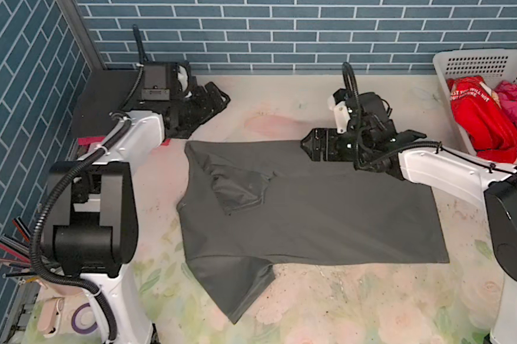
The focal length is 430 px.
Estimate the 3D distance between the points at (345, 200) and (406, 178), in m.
0.29
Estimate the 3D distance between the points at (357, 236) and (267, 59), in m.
0.57
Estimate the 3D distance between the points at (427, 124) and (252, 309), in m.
0.64
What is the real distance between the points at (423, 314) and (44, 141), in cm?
89.0
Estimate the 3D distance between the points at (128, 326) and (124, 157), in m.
0.24
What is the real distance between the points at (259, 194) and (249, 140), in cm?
17.7
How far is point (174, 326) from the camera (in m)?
0.82
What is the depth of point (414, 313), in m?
0.83
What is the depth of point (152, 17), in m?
1.12
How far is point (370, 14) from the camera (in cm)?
112.3
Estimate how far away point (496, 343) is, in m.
0.66
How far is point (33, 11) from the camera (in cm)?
95.5
